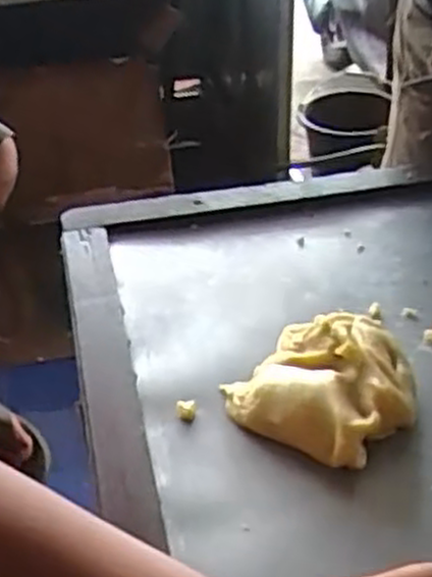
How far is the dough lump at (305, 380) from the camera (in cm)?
56.1
